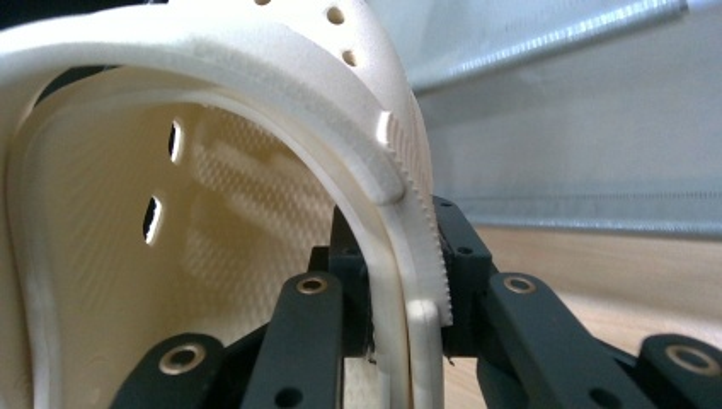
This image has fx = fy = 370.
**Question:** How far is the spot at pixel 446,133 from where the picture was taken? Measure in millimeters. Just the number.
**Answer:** 457

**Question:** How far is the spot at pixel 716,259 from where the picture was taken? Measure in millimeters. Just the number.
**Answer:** 226

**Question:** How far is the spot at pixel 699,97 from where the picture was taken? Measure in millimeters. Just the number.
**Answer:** 266

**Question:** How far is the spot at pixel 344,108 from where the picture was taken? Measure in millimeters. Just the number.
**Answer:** 64

